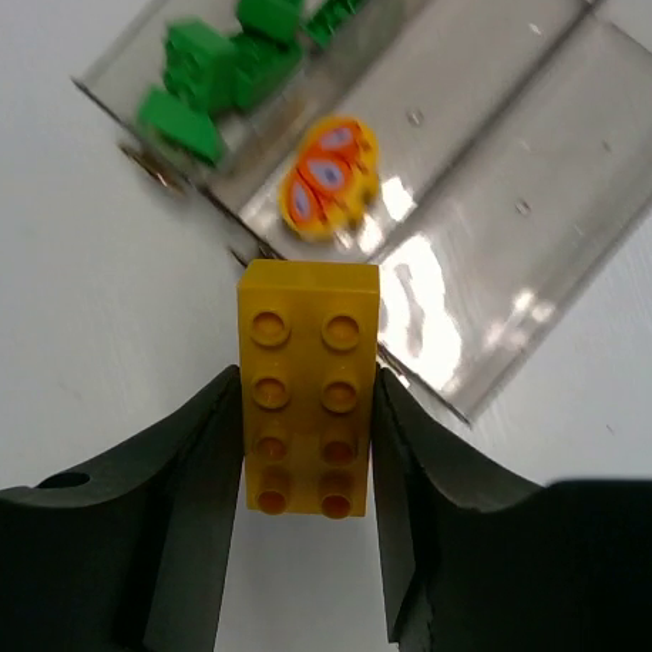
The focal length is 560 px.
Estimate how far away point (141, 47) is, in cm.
32.0
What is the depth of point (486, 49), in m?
0.31
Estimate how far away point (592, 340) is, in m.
0.30
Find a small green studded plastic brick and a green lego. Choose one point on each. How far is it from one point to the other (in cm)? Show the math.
Small green studded plastic brick: at (198, 74), depth: about 26.6 cm
Green lego: at (182, 125), depth: about 28.2 cm
Gap in the image plane: about 2.3 cm
Depth gap = 28.2 - 26.6 = 1.6 cm
Distance = sqrt(gap in the image plane^2 + depth gap^2) = sqrt(2.3^2 + 1.6^2) = 2.8 cm
